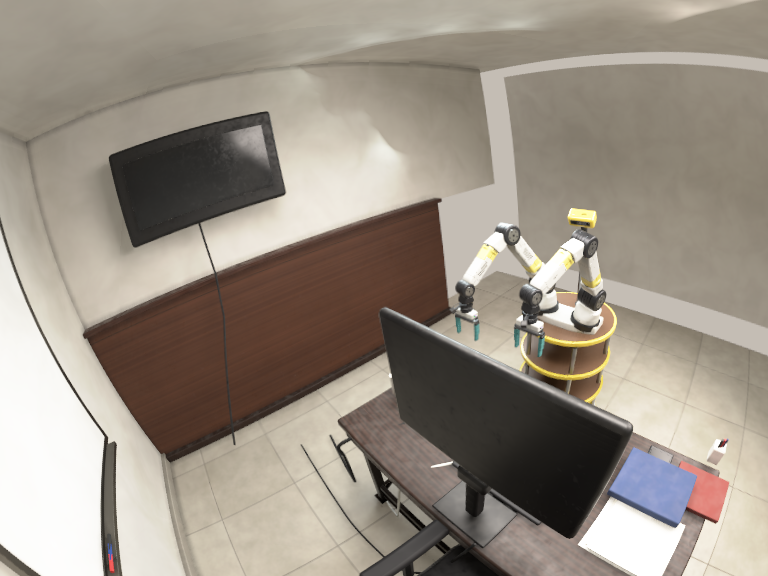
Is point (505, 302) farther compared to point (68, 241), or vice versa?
point (505, 302)

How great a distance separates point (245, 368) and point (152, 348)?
773mm

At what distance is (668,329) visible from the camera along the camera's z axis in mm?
2584

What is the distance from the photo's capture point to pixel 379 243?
9.803ft

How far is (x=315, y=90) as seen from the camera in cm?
230.9

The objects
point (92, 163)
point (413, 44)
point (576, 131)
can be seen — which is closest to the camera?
point (92, 163)

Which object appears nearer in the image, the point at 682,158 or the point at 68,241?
the point at 68,241

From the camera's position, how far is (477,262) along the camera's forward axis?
5.116ft

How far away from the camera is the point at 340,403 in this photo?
2714 millimetres

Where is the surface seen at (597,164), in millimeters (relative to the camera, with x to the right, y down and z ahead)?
(2584, -1495, 3324)

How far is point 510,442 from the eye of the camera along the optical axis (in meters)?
0.670

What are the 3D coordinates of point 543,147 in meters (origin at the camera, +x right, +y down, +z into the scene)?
(2.104, -1.853, 3.839)

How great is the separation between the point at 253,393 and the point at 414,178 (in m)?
2.433

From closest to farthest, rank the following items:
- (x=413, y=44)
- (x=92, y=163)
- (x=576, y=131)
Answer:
(x=92, y=163) → (x=413, y=44) → (x=576, y=131)

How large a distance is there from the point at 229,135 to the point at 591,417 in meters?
2.241

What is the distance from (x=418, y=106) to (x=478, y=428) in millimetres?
3004

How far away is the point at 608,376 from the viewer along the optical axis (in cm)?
232.0

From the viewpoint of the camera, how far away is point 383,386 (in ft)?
9.299

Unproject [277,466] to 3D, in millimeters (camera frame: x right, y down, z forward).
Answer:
(-780, 1307, 2146)

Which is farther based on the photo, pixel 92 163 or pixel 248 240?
pixel 248 240

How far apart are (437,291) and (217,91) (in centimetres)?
282.0

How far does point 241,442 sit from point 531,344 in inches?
91.30

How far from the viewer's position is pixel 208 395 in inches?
92.59
